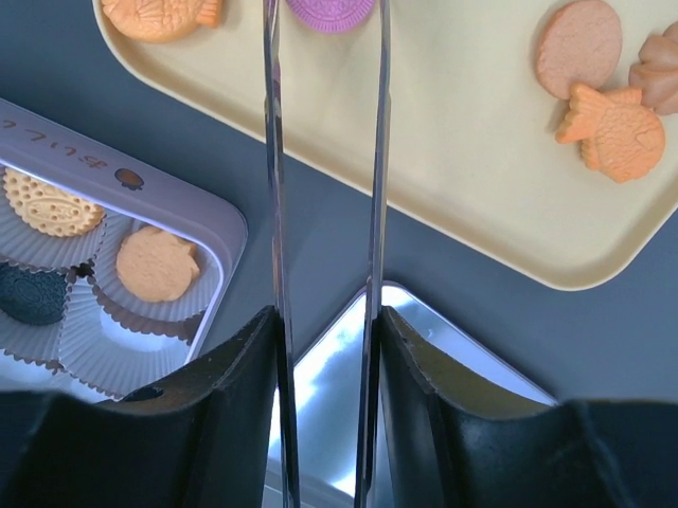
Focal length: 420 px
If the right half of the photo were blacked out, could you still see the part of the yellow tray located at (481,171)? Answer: no
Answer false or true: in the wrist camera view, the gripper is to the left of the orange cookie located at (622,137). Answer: true
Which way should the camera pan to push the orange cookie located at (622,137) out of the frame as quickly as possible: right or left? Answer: left
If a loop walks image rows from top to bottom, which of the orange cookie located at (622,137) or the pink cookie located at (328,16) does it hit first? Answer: the pink cookie
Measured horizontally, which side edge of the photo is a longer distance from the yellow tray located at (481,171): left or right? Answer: left
